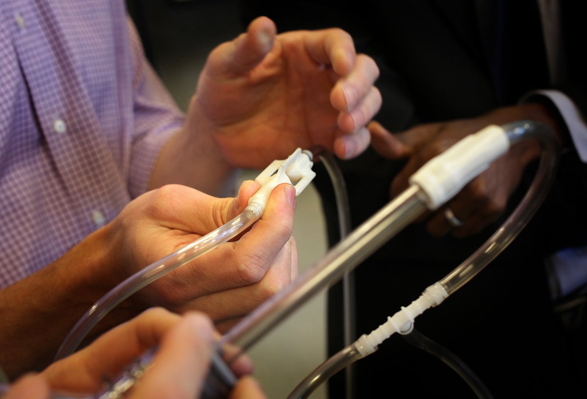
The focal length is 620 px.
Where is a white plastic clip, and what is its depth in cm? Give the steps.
Position in the image: (284, 175)
Edges: (249, 199), (311, 159)
Span in pixels = sqrt((311 - 249)**2 + (199 - 159)**2) = 74 px
True span ~ 5.5 cm
Distance = focal length * true span / span in pixels = 620 * 5.5 / 74 = 46.1 cm
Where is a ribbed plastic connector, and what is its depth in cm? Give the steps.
Position in the image: (401, 319)
Edges: (359, 351), (443, 288)
Span in pixels = sqrt((443 - 359)**2 + (351 - 288)**2) = 105 px
True span ~ 7.0 cm
Distance = focal length * true span / span in pixels = 620 * 7.0 / 105 = 41.3 cm
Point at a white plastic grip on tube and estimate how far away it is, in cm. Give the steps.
Position in the image: (460, 165)
Edges: (423, 192), (505, 131)
Span in pixels = sqrt((505 - 423)**2 + (192 - 131)**2) = 102 px
True span ~ 5.5 cm
Distance = focal length * true span / span in pixels = 620 * 5.5 / 102 = 33.4 cm
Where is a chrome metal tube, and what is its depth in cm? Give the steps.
Position in the image: (329, 267)
Edges: (219, 344), (419, 196)
Span in pixels = sqrt((419 - 219)**2 + (344 - 196)**2) = 249 px
True span ~ 13.2 cm
Distance = focal length * true span / span in pixels = 620 * 13.2 / 249 = 32.9 cm
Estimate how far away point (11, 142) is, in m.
0.589
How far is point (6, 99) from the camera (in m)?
0.565
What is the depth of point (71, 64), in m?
0.620
